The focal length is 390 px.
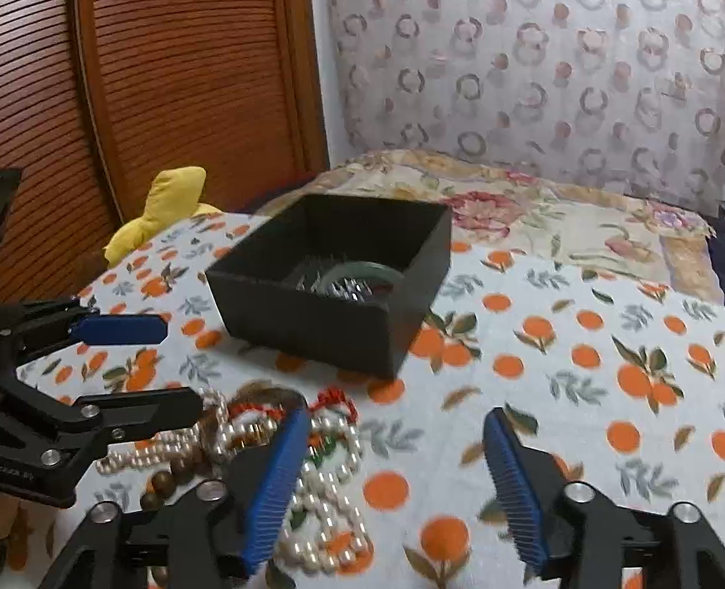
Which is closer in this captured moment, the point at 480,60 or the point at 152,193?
the point at 152,193

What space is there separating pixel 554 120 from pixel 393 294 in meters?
1.93

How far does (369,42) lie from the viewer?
6.014 ft

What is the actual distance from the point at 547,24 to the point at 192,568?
2094 millimetres

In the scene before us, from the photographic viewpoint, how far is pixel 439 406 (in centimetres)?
19.8

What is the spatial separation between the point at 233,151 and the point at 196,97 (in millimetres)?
222

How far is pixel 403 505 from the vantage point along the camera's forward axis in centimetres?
15.4

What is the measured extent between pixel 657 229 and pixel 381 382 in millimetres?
1119

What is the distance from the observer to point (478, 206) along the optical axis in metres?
1.07

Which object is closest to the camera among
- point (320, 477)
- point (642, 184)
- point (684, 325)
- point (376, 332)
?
point (320, 477)

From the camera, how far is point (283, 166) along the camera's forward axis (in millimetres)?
1273

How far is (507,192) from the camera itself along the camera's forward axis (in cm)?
113.9

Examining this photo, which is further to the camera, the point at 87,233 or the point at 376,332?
the point at 87,233

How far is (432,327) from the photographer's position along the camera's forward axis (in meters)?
0.25

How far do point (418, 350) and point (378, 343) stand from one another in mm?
44

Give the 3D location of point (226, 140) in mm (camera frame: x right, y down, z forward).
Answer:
(-406, -456, 1025)

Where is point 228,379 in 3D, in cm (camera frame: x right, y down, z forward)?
(-8.7, 5.3, 23.3)

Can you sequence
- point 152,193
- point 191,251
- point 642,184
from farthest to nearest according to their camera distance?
point 642,184 → point 152,193 → point 191,251

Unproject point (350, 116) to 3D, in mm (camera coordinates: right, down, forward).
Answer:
(-88, -1080, 2166)

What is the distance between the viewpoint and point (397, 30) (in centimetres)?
172.5

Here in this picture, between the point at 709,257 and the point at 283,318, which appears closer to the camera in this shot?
the point at 283,318

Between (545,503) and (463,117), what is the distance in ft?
6.91

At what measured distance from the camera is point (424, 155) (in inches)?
54.06
